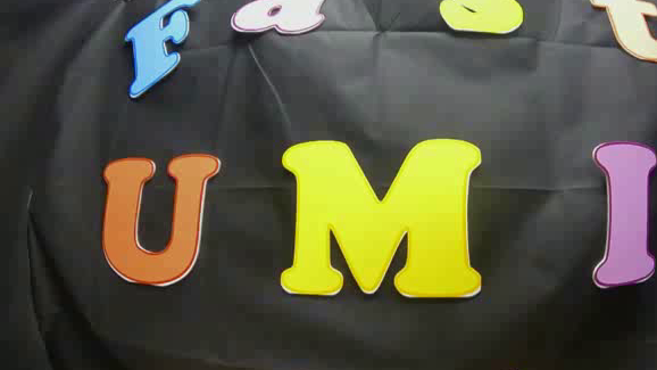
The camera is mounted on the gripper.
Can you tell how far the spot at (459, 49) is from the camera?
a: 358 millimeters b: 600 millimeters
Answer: b
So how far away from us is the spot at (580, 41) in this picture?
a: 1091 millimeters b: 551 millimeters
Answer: b
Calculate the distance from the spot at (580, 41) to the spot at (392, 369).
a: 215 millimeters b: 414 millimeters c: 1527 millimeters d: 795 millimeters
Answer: d
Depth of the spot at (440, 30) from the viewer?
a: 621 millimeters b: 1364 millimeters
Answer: a
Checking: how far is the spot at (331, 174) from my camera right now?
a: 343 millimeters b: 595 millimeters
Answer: b
